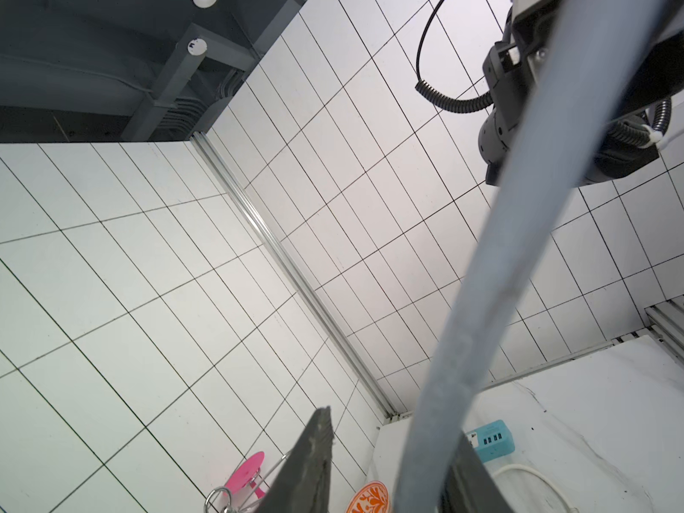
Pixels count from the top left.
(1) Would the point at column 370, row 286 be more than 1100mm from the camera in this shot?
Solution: nope
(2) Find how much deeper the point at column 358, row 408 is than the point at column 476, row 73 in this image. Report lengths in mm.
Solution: 264
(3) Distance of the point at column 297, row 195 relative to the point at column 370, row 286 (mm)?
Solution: 288
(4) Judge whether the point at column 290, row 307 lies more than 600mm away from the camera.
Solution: yep
